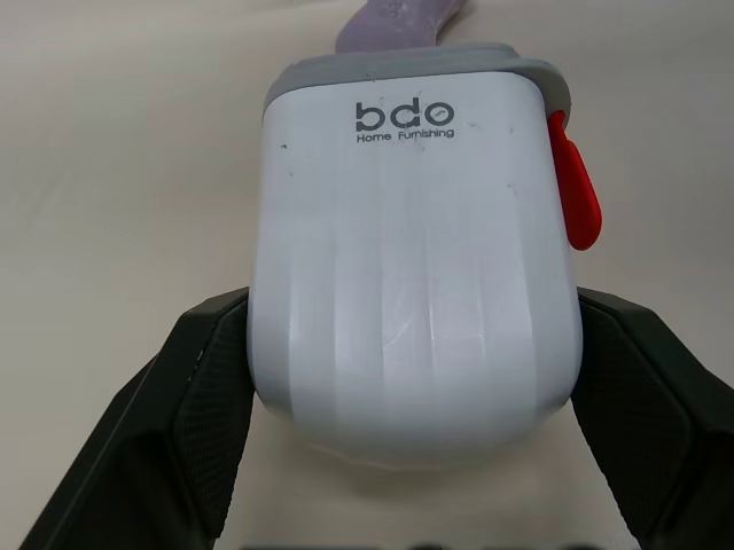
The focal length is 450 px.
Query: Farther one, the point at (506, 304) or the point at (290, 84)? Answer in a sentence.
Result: Looking at the point at (506, 304) and the point at (290, 84), the one further back is the point at (290, 84).
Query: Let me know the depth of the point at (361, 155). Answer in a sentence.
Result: The depth of the point at (361, 155) is 3.5in.
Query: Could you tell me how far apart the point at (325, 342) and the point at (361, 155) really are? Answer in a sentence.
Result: The distance separating the point at (325, 342) and the point at (361, 155) is roughly 1.5in.
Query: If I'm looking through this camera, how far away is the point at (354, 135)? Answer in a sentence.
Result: Measured from the camera, the point at (354, 135) is 3.6in away.
